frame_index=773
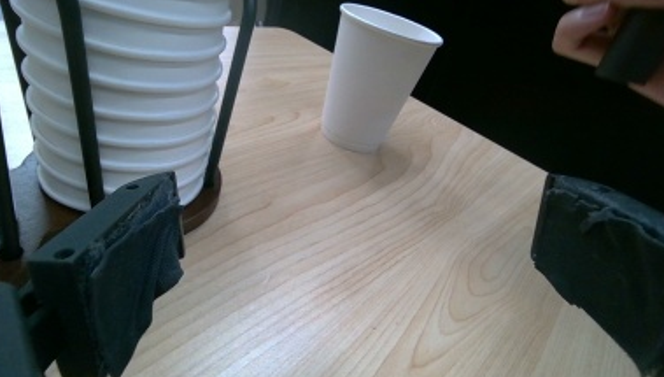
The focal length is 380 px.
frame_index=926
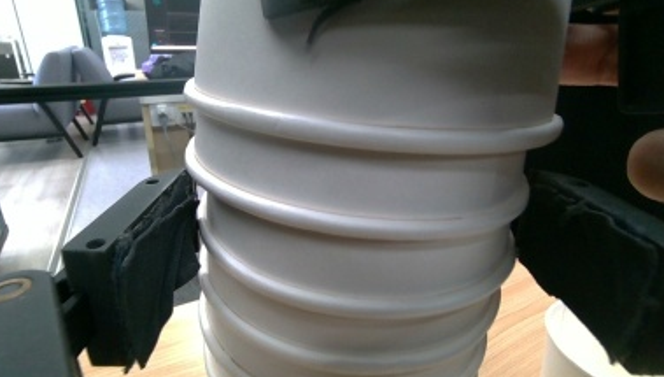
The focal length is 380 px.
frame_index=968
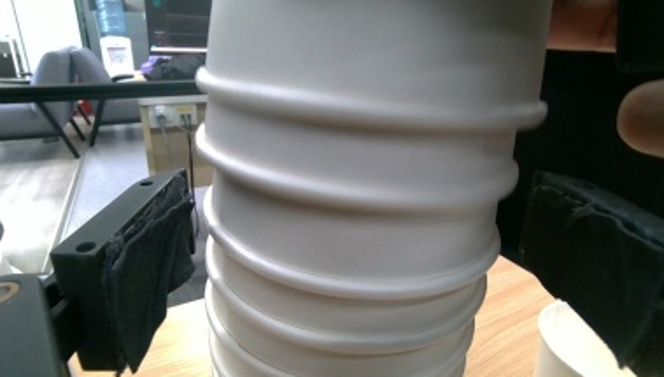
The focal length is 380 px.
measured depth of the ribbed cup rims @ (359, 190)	60 mm
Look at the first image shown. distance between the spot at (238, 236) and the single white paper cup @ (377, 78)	166 mm
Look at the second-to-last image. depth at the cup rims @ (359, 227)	60 mm
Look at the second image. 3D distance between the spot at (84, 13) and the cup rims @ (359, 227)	5005 mm
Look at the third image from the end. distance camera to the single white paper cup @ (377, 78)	302 mm
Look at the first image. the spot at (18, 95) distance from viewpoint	267 mm
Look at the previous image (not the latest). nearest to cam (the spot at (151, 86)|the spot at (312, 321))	the spot at (312, 321)
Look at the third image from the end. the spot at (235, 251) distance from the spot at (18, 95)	211 mm
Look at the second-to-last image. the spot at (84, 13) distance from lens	3887 mm
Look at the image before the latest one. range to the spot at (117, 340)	66 mm
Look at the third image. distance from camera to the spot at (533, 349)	392 mm
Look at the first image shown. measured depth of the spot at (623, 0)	185 mm
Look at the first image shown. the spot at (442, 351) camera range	200 mm
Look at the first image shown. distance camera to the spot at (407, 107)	491 mm
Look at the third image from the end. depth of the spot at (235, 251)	213 mm
